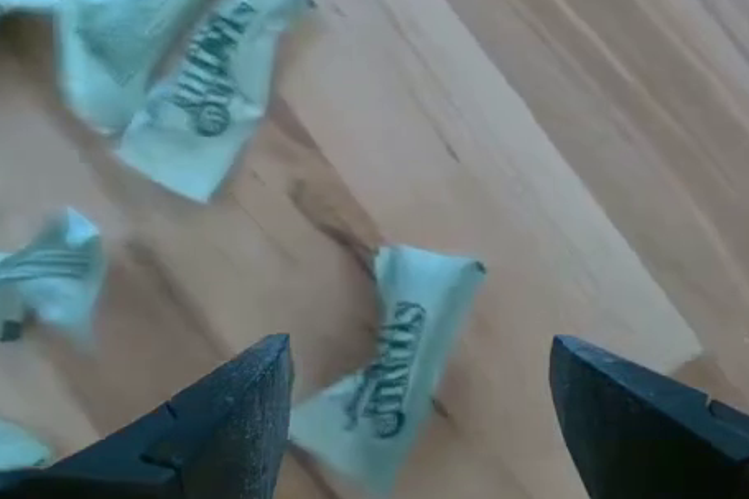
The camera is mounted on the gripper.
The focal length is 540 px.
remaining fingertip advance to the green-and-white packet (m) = 0.006
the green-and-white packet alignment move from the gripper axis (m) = left by 0.009, down by 0.007
